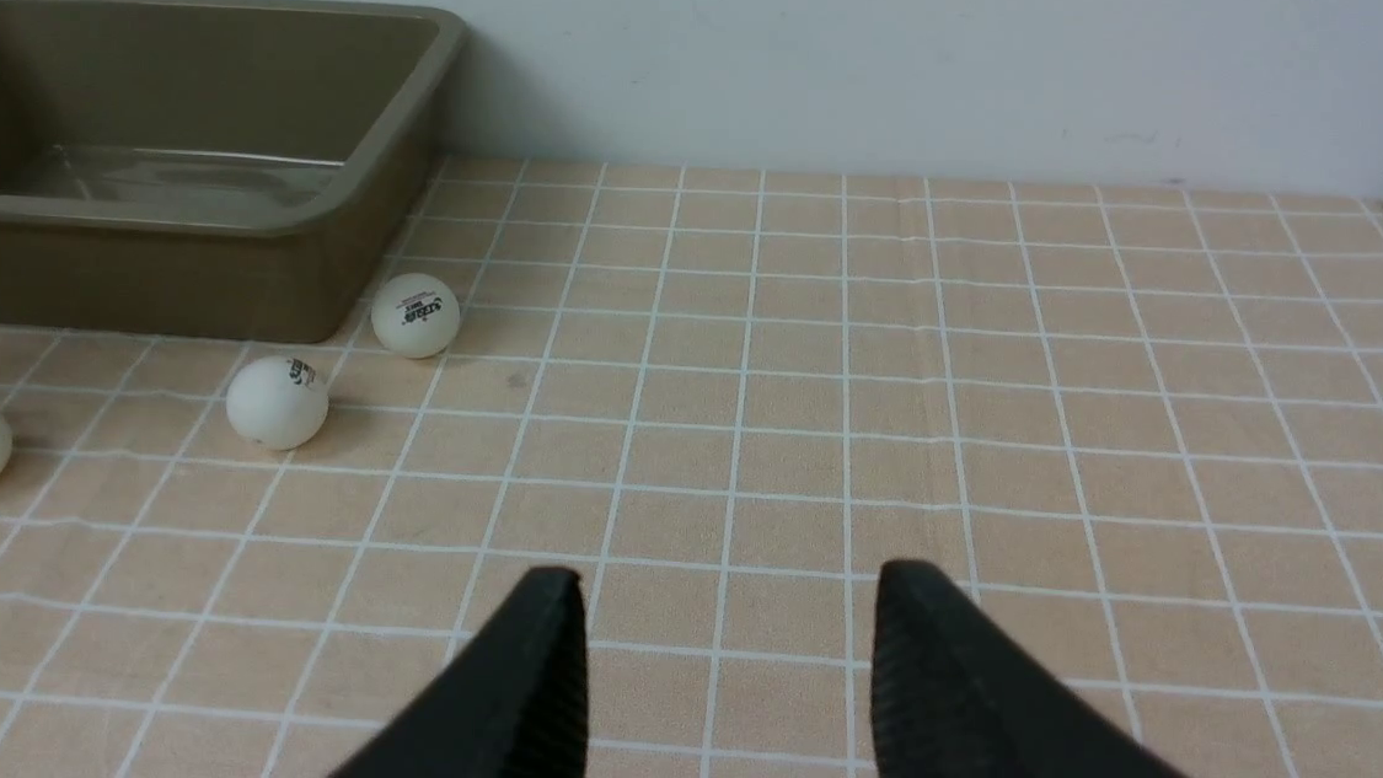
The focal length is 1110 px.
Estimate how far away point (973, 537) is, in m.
0.44
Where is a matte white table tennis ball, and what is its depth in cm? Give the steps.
Pixel: (416, 315)
Opposite edges: (372, 301), (456, 329)
Size in the image = sqrt((456 - 372)**2 + (329 - 301)**2) = 89 px
Real size ~ 4.0 cm
Depth = focal length * real size / size in the image = 1110 * 4.0 / 89 = 49.9 cm
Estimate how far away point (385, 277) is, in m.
0.58
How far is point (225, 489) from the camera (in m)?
0.47
